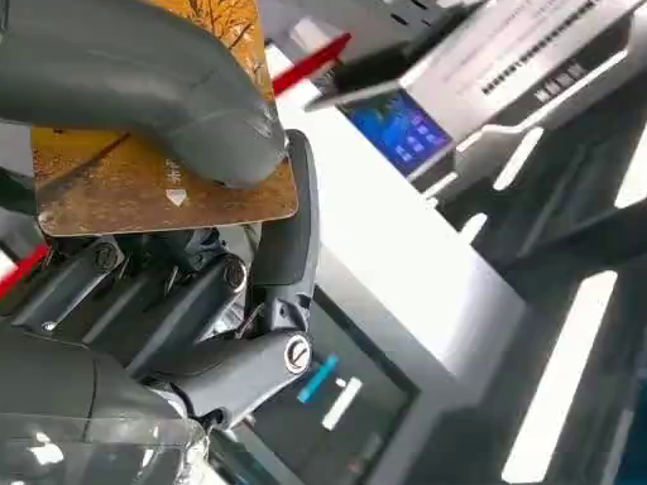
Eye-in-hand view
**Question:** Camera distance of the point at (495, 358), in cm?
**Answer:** 417.8

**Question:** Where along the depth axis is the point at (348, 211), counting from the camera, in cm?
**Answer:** 406.3

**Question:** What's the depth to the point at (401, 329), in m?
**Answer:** 3.971

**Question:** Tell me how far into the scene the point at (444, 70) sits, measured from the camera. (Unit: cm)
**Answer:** 972.1

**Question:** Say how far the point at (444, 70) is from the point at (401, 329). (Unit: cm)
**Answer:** 696.8

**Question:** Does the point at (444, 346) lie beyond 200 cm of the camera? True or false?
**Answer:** true

